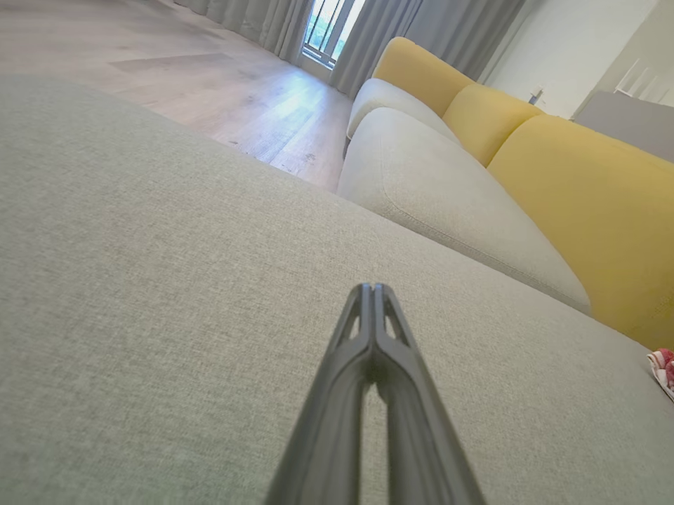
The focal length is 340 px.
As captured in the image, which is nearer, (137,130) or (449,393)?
(449,393)

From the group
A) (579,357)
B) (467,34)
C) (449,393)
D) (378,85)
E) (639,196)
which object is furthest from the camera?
(467,34)

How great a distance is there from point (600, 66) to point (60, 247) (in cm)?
217.2

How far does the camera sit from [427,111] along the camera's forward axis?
2.053 m

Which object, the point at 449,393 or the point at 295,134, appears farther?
the point at 295,134

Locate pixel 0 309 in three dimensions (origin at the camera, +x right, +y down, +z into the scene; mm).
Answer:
(-140, 24, 149)

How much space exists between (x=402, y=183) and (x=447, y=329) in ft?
1.480

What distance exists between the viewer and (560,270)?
694 millimetres

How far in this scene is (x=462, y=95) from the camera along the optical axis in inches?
93.39

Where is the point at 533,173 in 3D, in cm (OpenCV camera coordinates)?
(71.8, -29.1, 120.2)

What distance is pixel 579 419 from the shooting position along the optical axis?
24.4 centimetres

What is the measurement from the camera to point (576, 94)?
1662mm

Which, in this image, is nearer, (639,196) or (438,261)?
(438,261)

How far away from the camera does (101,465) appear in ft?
0.401

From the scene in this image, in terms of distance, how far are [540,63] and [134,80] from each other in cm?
233.5

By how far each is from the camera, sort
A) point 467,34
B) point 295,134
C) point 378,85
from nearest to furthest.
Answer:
point 295,134
point 378,85
point 467,34

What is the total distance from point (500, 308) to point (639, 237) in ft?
2.097

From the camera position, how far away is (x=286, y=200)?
328 mm

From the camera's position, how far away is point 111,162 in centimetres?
26.5

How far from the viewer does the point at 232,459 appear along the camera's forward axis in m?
0.140

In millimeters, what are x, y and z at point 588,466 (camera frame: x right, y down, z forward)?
(173, 148, 210)

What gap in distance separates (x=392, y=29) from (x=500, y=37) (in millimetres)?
995

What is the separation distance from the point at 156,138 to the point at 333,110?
2431 millimetres
